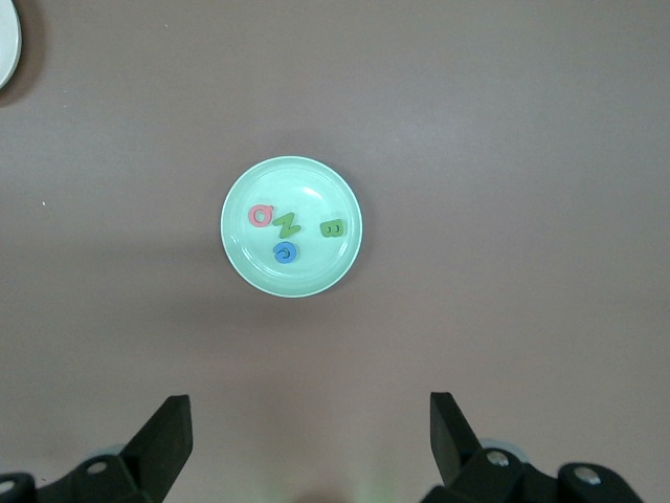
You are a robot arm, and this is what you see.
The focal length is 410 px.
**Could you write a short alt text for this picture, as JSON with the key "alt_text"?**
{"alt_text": "Colorful letter-shaped pieces on a mint green plate, seen from above with two black gripper fingers at the bottom"}

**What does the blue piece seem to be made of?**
Plastic or foam, by its look

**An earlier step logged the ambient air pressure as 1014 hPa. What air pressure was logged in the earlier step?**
The logged air pressure was 1014 hPa.

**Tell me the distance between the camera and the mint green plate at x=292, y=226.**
around 58.6 cm

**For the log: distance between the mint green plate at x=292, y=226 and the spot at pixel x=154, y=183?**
around 21.0 cm

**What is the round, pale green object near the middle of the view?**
A plate

